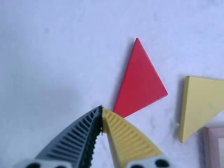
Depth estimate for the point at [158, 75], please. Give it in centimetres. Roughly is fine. 16 centimetres
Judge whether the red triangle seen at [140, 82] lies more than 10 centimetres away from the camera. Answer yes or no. yes
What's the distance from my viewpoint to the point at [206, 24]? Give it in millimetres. 170 millimetres
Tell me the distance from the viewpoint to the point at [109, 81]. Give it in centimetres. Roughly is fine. 16 centimetres
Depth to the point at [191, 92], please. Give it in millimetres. 157 millimetres
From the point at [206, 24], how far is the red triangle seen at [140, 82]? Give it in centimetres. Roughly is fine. 10 centimetres
